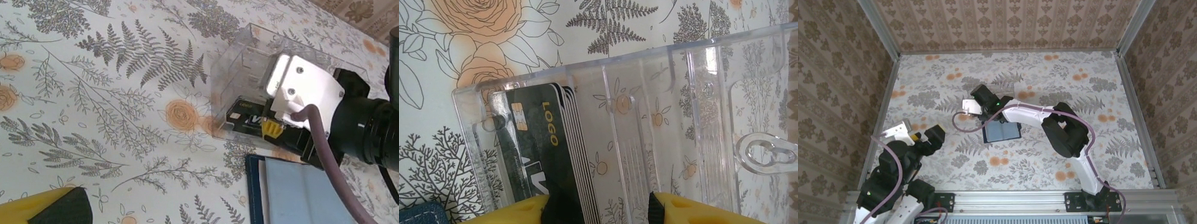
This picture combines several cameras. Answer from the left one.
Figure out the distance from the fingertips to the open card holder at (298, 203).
12.8 inches
